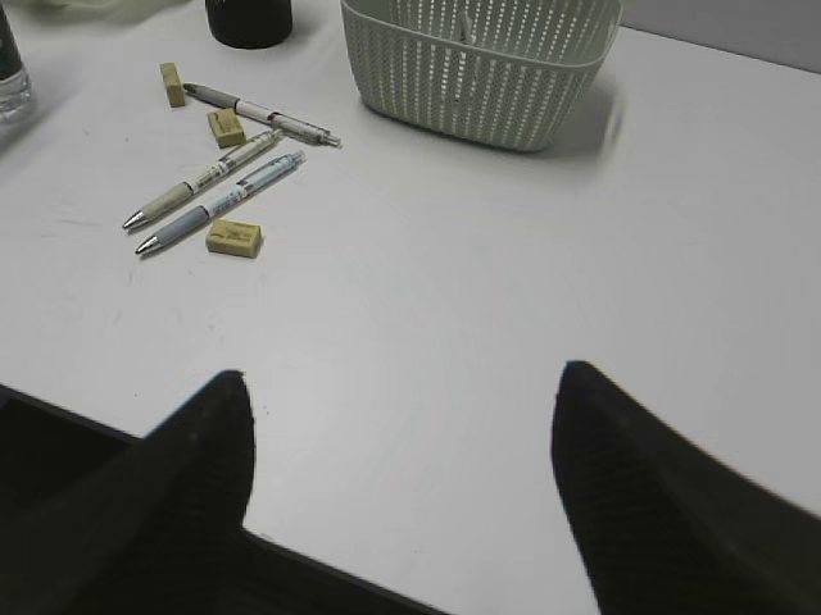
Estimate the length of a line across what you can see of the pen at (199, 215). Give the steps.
Real size ≈ 14.4 cm
Edge pixels: (139, 254), (302, 152)
Size in the image = √((302 − 139)² + (254 − 152)²) = 192 px
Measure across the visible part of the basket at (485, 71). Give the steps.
Real size ≈ 18.6 cm
Edge pixels: (354, 75), (594, 75)
Size in the image = 594 − 354 = 240 px
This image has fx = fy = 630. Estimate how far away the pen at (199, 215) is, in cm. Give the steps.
Depth = focal length × real size ÷ size in the image = 630 × 14.4 ÷ 192 = 47.2 cm
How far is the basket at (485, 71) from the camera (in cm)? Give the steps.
Depth = focal length × real size ÷ size in the image = 630 × 18.6 ÷ 240 = 48.8 cm
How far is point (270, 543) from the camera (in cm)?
31.9
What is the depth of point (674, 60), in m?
0.615
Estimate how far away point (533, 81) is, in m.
0.452
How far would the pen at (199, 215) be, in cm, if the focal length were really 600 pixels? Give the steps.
Depth = focal length × real size ÷ size in the image = 600 × 14.4 ÷ 192 = 45.0 cm
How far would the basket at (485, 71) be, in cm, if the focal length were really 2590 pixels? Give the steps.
Depth = focal length × real size ÷ size in the image = 2590 × 18.6 ÷ 240 = 200.7 cm
